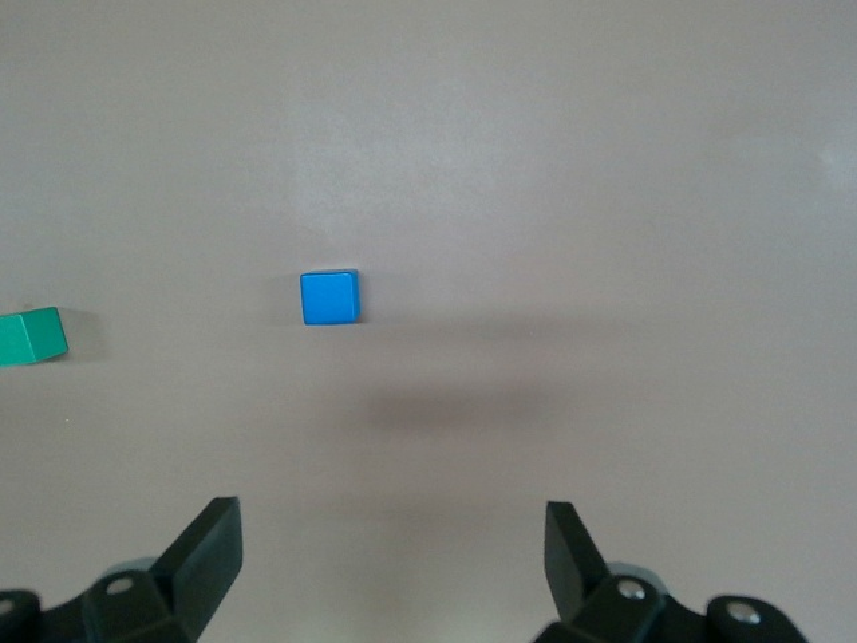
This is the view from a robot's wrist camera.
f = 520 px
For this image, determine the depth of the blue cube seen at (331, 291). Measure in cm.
The blue cube seen at (331, 291) sits about 49.7 centimeters away.
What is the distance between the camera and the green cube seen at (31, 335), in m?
I'd say 0.509 meters.
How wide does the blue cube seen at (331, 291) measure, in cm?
5.6 centimeters, roughly.
